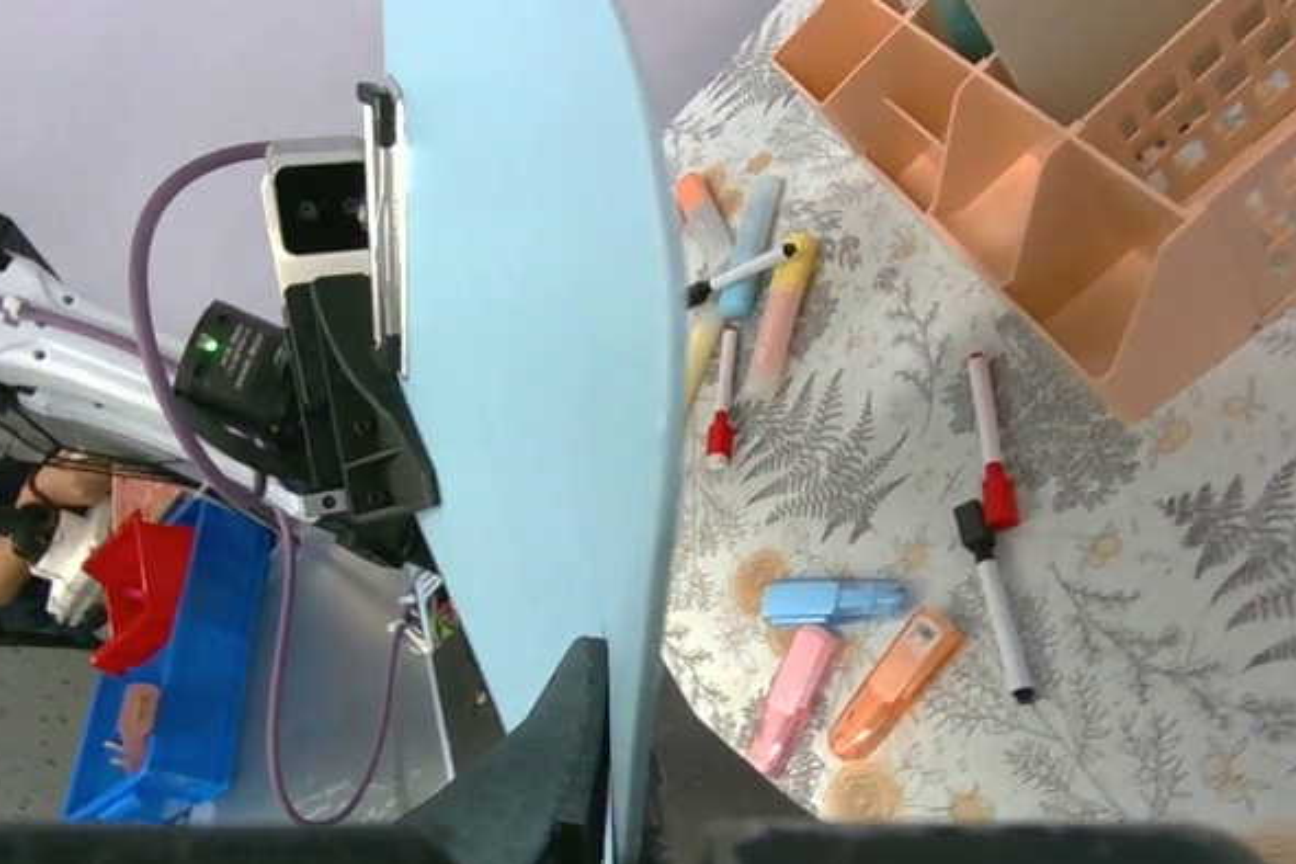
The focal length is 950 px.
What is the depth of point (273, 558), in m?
1.051
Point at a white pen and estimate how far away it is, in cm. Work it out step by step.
Pixel: (972, 525)
Opposite edges: (966, 502), (1029, 700)
Size in the image = sqrt((1029 - 966)^2 + (700 - 502)^2) = 208 px
Physical size ≈ 10.2 cm
Depth = focal length * physical size / size in the image = 950 * 10.2 / 208 = 46.6 cm
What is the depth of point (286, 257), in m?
0.395
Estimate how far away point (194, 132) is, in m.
0.781
